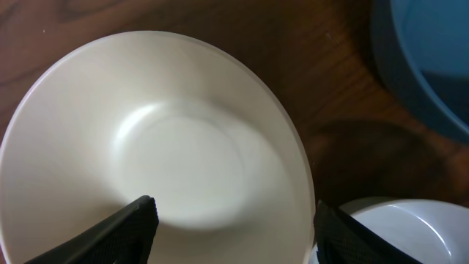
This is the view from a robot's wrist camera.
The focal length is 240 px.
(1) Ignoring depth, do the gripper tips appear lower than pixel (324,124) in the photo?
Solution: yes
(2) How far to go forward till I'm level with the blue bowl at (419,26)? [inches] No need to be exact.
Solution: 4 in
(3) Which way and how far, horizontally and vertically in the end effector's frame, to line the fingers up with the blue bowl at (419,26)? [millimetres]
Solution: right by 121 mm, up by 69 mm
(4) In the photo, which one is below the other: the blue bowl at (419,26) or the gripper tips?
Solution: the gripper tips
